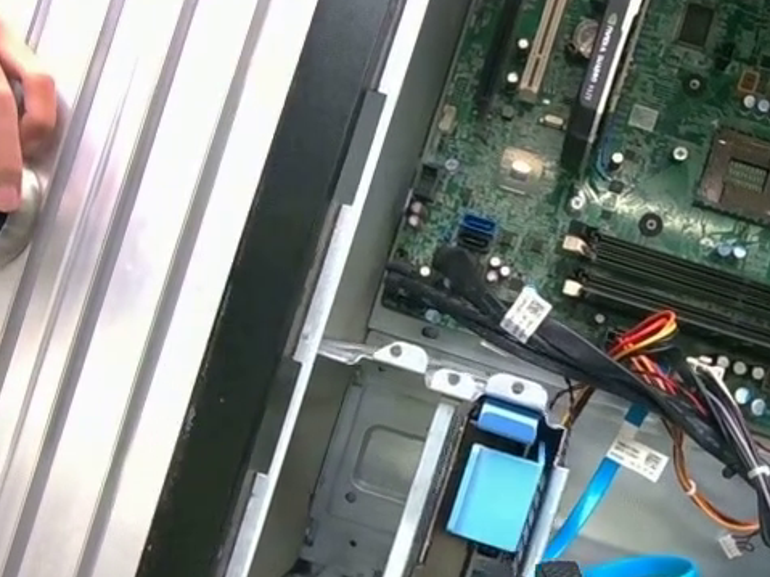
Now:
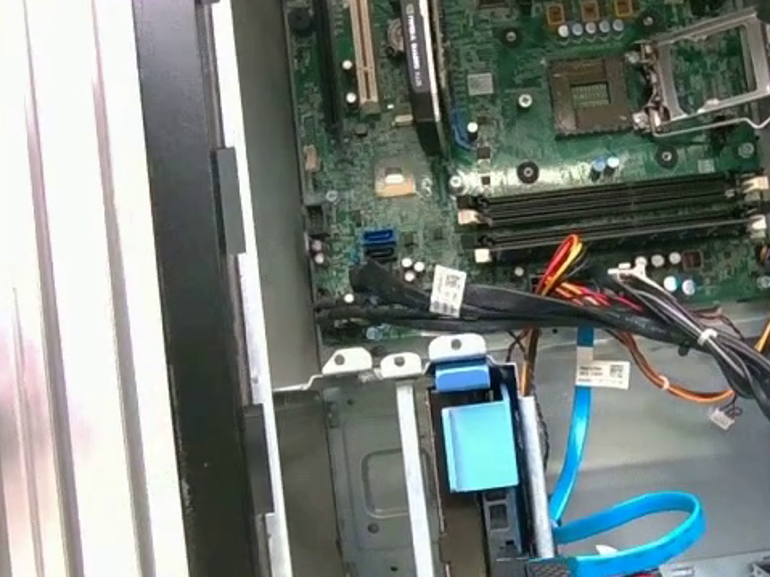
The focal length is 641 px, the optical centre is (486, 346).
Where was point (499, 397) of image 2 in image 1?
[534, 456]
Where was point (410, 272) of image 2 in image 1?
[494, 272]
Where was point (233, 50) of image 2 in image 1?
out of view
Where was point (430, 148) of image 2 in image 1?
[567, 161]
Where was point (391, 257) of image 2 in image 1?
[482, 250]
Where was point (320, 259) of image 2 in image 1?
[414, 221]
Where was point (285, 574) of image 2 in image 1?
[251, 539]
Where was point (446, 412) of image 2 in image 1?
[476, 448]
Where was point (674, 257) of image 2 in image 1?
[757, 372]
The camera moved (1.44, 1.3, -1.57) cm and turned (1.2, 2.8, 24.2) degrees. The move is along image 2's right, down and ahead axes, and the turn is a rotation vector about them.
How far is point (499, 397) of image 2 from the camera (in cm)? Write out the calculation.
In image 1: (534, 456)
Lens distortion: small
Corrected for the turn = (534, 456) rotated by (-1.2, -2.8, -24.2) degrees = (547, 446)
Shift in y = 446 - 397 = 49 px
Pixels from centre = 446 - 346 = 100 px
Depth = (focal length · move down - pixels from centre · move ahead) / shift = (641 · 1.3 - 100 · (-1.57)) / 49 = (833.3 - (-157)) / 49 = 990.3 / 49 = 20.2 cm
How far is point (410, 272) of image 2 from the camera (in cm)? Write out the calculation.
In image 1: (494, 272)
Lens distortion: small
Corrected for the turn = (494, 272) rotated by (-1.2, -2.8, -24.2) degrees = (435, 295)
Shift in x = 435 - 410 = 25 px
Pixels from centre = 435 - 486 = -51 px
Depth = (focal length · move right - pixels from centre · move ahead) / shift = (641 · 1.44 - (-51) · (-1.57)) / 25 = (923.04 - 80.07) / 25 = 842.97 / 25 = 33.7 cm
